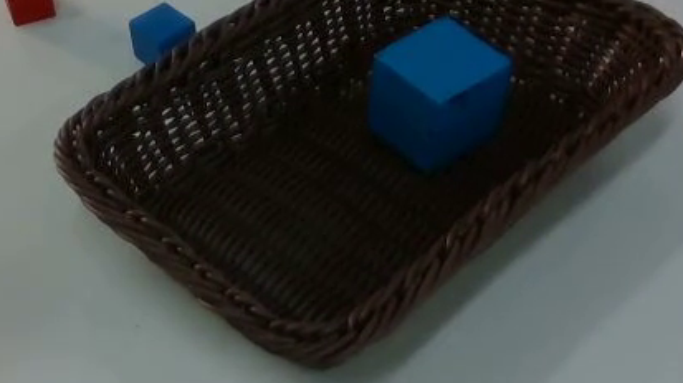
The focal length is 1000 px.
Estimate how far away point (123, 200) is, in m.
0.462
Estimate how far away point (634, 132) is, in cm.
56.7
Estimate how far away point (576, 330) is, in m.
0.478
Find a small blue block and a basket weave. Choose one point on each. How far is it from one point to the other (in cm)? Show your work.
Small blue block: at (439, 81), depth: about 50.0 cm
Basket weave: at (234, 160), depth: about 54.9 cm
Gap in the image plane: about 10.6 cm
Depth gap = 54.9 - 50.0 = 4.9 cm
Total distance = sqrt(gap in the image plane^2 + depth gap^2) = sqrt(10.6^2 + 4.9^2) = 11.7 cm
